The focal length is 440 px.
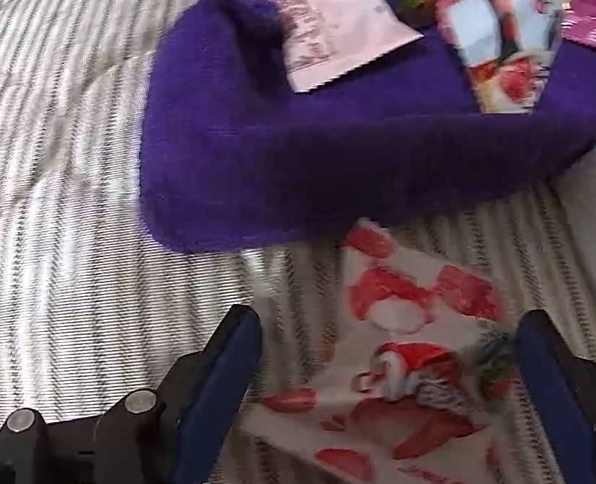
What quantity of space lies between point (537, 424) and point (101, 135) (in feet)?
0.592

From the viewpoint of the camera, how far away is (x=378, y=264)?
0.119m

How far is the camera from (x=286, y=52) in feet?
0.512

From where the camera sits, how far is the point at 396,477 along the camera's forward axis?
4.01 inches

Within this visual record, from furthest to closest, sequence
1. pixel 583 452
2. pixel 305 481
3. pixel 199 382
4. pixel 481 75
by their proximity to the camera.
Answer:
pixel 481 75 > pixel 305 481 > pixel 199 382 > pixel 583 452

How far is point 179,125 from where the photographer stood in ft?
0.371

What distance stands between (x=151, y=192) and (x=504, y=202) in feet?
0.389

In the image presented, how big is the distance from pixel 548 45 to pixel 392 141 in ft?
0.244

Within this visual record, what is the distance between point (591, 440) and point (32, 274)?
0.522 ft

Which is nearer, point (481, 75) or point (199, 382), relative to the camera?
point (199, 382)

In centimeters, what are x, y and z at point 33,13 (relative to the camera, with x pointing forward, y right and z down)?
(18.3, -14.8, -11.2)

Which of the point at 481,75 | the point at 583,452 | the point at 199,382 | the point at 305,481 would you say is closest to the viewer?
the point at 583,452

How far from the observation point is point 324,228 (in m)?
0.133

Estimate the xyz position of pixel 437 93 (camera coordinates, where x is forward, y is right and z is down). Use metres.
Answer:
(0.161, 0.054, -0.058)

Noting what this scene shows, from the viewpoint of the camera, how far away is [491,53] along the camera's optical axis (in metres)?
0.129

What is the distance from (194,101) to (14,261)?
0.088m

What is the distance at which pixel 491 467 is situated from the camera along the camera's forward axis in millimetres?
102

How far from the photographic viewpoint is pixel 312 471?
0.113 m

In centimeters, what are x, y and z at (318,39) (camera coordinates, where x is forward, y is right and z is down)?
(15.3, 0.5, -7.5)

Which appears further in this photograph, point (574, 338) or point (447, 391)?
point (574, 338)

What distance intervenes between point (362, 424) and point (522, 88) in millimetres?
122

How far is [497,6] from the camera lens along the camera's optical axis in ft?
0.396

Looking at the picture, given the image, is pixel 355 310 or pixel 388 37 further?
pixel 388 37
